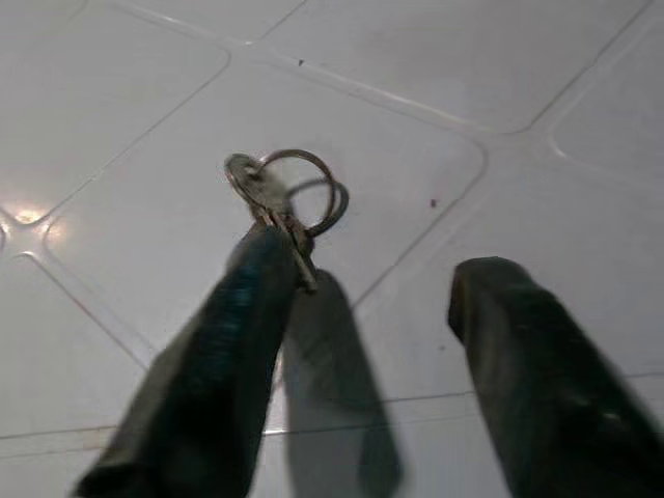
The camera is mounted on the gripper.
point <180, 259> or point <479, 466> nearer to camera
Point <479, 466>
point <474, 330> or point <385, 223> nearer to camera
Point <474, 330>
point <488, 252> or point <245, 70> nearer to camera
Point <488, 252>
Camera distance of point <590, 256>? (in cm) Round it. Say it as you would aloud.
Eleven centimetres
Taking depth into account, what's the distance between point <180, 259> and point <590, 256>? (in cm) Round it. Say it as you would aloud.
Twelve centimetres
